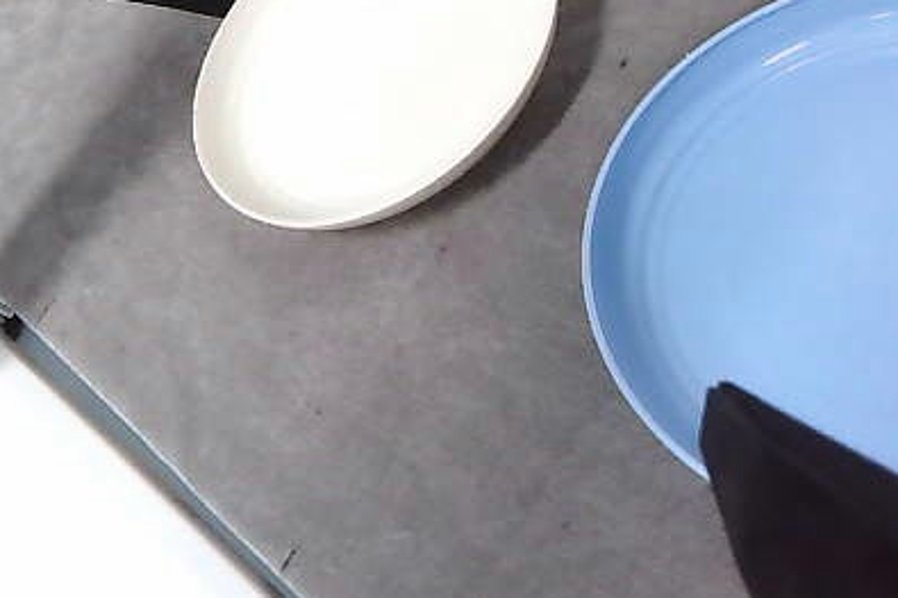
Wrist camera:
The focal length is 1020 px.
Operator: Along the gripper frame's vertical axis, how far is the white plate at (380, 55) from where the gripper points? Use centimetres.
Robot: The gripper should go 5.9 cm down.
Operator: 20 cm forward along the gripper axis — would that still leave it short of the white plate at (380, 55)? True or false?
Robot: True
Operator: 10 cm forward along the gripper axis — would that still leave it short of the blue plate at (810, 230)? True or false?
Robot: True
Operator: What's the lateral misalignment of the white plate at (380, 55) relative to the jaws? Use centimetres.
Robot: Maybe 2.8 cm to the right.
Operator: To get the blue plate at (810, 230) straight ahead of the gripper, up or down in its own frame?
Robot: You'd move down.
